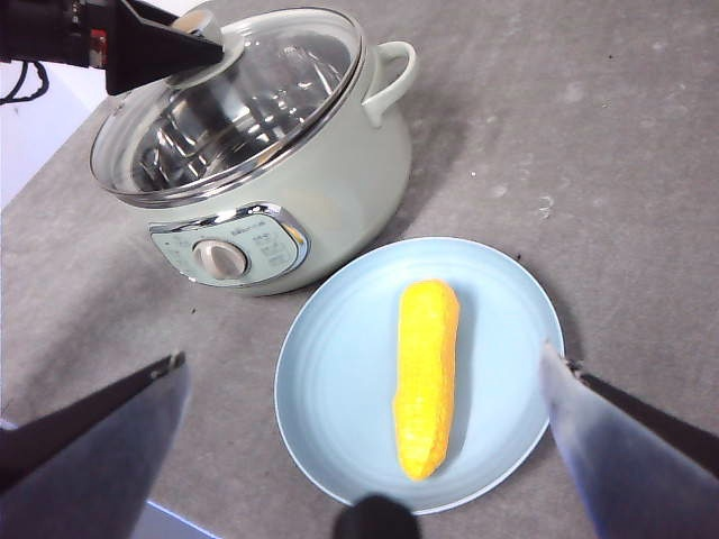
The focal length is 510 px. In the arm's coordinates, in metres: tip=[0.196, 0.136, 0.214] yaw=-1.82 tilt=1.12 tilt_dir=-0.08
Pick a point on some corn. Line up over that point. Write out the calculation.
Corn: at (426, 376)
Spot straight below the gripper: below the image
Error right in the image ≈ -0.018 m
Error up in the image ≈ 0.088 m
Image right, in the arm's axes = (cos(yaw), sin(yaw)) = (cos(-1.82), sin(-1.82)) = (-0.247, -0.969)
Image up, in the arm's axes = (-sin(yaw), cos(yaw)) = (0.969, -0.247)
Move = error right · image right + error up · image up = -0.018 · (-0.247, -0.969) + 0.088 · (0.969, -0.247) = (0.090, -0.004) m
New position = tip + move = (0.196, 0.136) + (0.090, -0.004) = (0.286, 0.132) m
Distance to move = √(0.090² + (-0.004)²) = 0.090 m
Lined up already (within 0.02 m)? 0.090 ≥ 0.02, so no
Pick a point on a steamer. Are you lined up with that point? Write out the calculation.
Steamer: at (305, 191)
Spot straight below the gripper: below the image
Error right in the image ≈ -0.079 m
Error up in the image ≈ 0.206 m
Image right, in the arm's axes = (cos(yaw), sin(yaw)) = (cos(-1.82), sin(-1.82)) = (-0.247, -0.969)
Image up, in the arm's axes = (-sin(yaw), cos(yaw)) = (0.969, -0.247)
Move = error right · image right + error up · image up = -0.079 · (-0.247, -0.969) + 0.206 · (0.969, -0.247) = (0.219, 0.026) m
New position = tip + move = (0.196, 0.136) + (0.219, 0.026) = (0.415, 0.162) m
Distance to move = √(0.219² + 0.026²) = 0.221 m
Lined up (within 0.02 m)? 0.221 ≥ 0.02, so no
